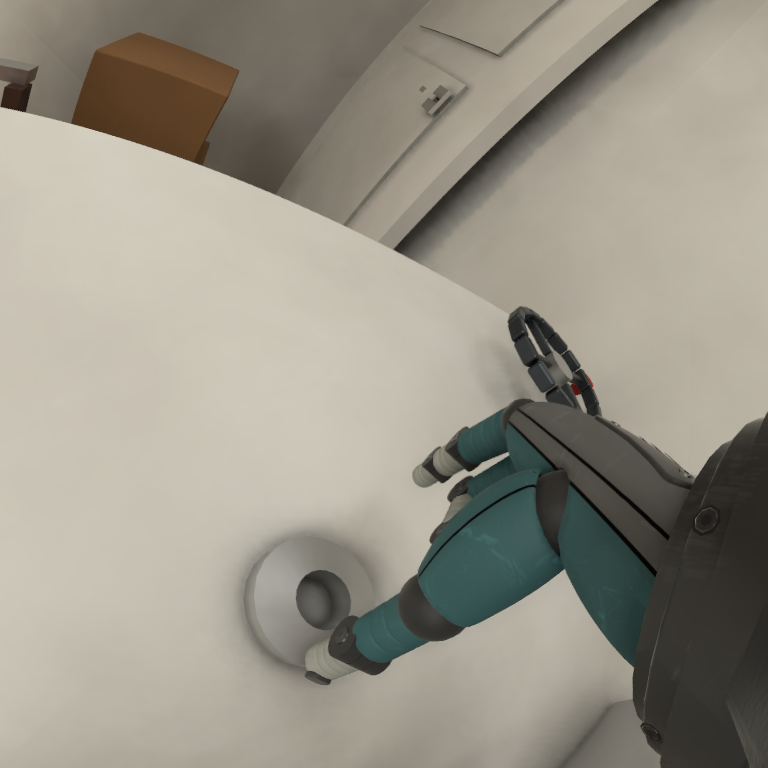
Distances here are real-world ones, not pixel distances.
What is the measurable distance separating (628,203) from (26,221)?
85.9 centimetres

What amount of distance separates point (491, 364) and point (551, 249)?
0.48 meters

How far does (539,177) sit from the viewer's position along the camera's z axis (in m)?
0.78

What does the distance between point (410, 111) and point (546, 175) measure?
0.44 m

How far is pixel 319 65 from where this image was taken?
4.544 feet

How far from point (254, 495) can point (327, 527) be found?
0.126ft

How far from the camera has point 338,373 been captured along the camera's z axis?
242 millimetres

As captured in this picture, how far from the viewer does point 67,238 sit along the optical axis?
6.12 inches

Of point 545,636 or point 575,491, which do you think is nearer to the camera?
point 575,491

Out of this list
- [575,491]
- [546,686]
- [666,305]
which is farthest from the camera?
[666,305]

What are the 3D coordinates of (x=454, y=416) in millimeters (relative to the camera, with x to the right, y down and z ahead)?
(55, 25, 300)

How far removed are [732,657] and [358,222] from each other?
110.9 centimetres

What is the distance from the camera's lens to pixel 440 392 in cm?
30.6

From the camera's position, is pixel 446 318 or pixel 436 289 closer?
pixel 446 318

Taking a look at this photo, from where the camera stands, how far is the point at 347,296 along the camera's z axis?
11.71 inches

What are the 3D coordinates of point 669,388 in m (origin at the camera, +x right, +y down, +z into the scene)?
(0.461, 0.007, 0.516)

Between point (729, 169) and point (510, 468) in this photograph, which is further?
point (729, 169)

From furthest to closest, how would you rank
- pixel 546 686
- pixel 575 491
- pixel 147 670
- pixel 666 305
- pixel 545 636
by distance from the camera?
pixel 666 305, pixel 545 636, pixel 546 686, pixel 147 670, pixel 575 491

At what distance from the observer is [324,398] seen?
0.728 feet

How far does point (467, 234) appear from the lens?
92.9 cm

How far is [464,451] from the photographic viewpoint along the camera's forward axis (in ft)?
0.47

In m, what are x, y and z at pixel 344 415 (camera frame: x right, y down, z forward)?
(-0.023, 0.018, 0.225)

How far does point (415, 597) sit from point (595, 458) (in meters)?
0.05
